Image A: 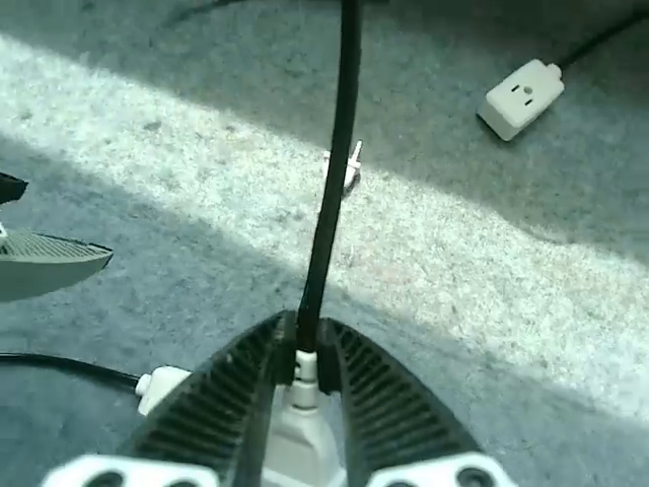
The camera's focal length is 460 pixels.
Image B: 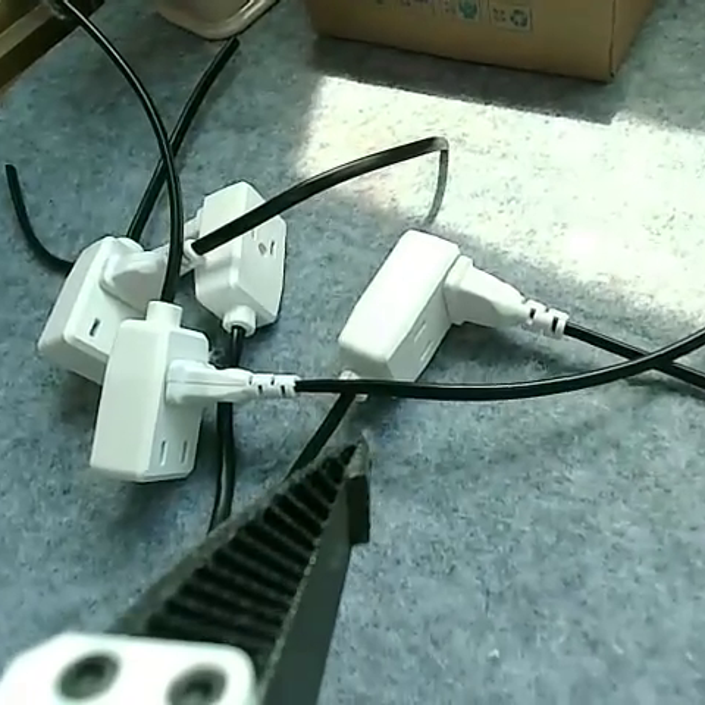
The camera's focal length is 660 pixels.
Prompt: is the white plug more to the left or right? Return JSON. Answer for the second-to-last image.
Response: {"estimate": "right"}

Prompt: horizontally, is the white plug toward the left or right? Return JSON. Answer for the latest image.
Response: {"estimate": "left"}

